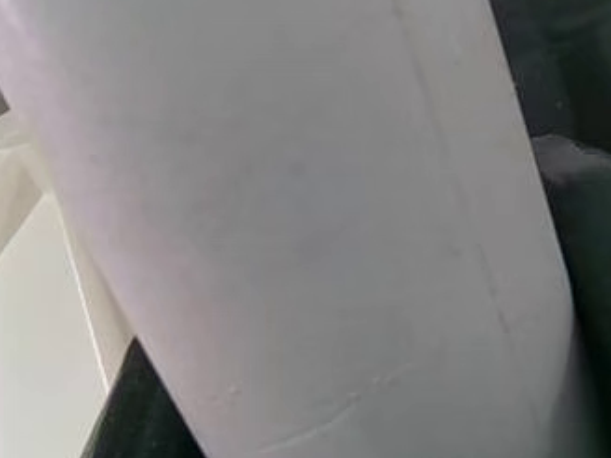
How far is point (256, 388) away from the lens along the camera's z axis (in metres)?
0.058

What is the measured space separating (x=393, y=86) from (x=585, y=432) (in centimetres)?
3.3

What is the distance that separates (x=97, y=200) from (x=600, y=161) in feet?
0.156

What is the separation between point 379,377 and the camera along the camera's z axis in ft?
0.186

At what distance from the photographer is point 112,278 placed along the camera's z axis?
6.0 centimetres

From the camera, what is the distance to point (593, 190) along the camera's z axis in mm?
67

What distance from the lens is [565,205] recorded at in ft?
0.218

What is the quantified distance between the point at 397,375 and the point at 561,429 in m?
0.016

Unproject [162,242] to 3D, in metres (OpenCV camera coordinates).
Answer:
(-0.010, 0.001, 0.056)

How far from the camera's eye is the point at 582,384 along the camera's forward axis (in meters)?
0.062

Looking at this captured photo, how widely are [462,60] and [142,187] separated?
2.6 cm

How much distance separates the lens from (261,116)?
0.056m

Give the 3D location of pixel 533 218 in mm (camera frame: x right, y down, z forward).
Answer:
(18, -1, 60)

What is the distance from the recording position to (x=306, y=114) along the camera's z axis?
0.056 meters

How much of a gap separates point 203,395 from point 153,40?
0.028 metres

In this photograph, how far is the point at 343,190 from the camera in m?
0.054

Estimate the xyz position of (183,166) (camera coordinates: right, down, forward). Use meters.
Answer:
(-0.009, -0.005, 0.056)
